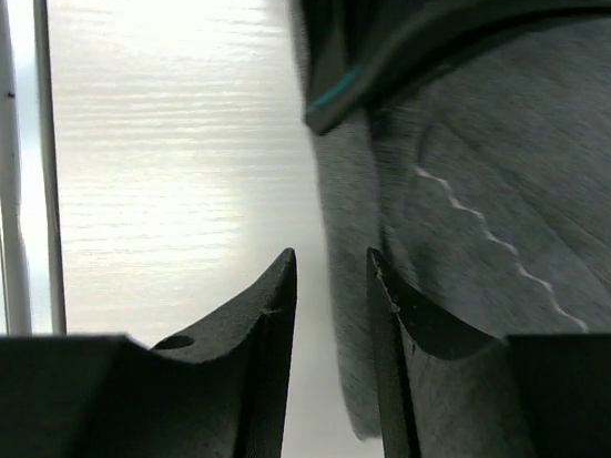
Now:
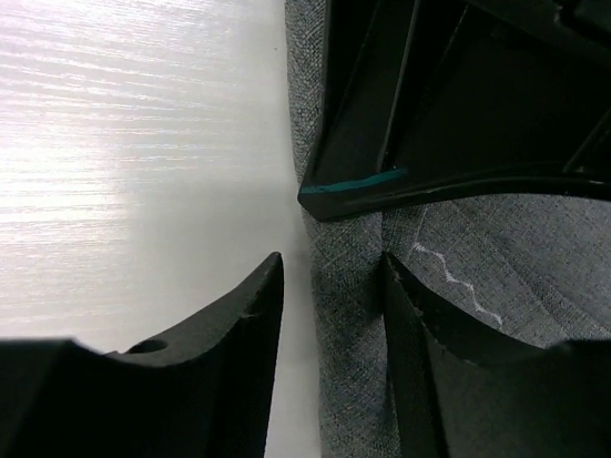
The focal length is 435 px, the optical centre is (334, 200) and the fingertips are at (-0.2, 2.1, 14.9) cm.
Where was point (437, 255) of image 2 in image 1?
[441, 181]
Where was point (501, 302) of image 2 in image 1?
[513, 231]
